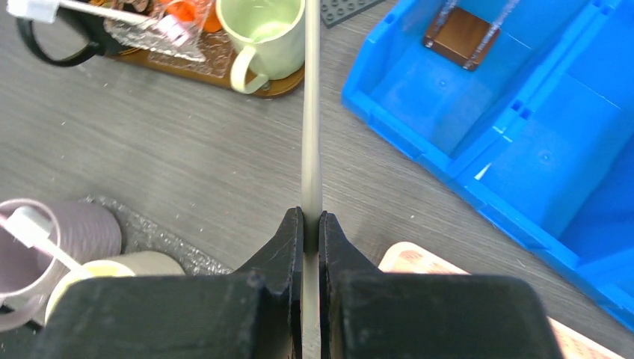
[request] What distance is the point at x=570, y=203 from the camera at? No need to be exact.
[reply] From the viewpoint of this photo, the point at x=570, y=203 is 37 centimetres away.
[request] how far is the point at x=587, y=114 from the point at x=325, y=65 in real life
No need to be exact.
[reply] The point at x=587, y=114 lies at a distance from the point at x=325, y=65 of about 33 centimetres.
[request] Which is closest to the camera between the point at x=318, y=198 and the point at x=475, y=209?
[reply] Between the point at x=475, y=209 and the point at x=318, y=198, the nearer to the camera turns out to be the point at x=318, y=198.
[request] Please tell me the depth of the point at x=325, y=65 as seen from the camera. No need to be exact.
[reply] Judging by eye, the point at x=325, y=65 is 42 centimetres from the camera.
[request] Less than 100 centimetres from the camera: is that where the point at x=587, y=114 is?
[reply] yes
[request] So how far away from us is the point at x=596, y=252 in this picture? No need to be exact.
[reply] The estimated depth of the point at x=596, y=252 from the camera is 30 centimetres.
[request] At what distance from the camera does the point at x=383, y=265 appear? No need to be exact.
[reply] Looking through the camera, the point at x=383, y=265 is about 29 centimetres away.
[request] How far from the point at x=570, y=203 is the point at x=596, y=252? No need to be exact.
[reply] As the crow flies, the point at x=596, y=252 to the point at x=570, y=203 is 9 centimetres.
